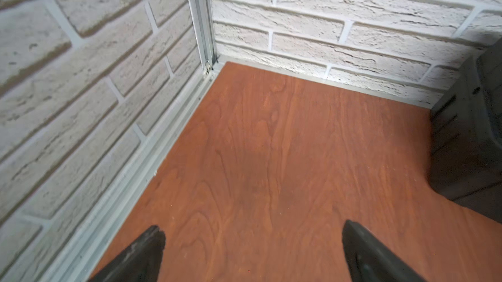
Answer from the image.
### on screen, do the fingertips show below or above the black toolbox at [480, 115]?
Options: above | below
below

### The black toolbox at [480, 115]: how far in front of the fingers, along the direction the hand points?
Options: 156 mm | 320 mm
156 mm

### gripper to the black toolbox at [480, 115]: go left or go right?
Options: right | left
right

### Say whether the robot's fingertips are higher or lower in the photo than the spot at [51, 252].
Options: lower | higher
higher

